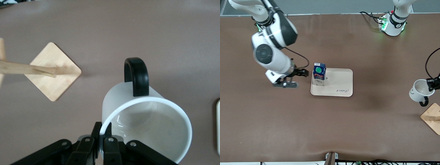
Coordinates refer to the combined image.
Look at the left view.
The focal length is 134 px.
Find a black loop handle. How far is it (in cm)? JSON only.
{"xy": [136, 76], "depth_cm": 12.5}
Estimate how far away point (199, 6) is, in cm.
46.3
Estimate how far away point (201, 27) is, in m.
0.465
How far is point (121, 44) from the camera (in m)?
0.481
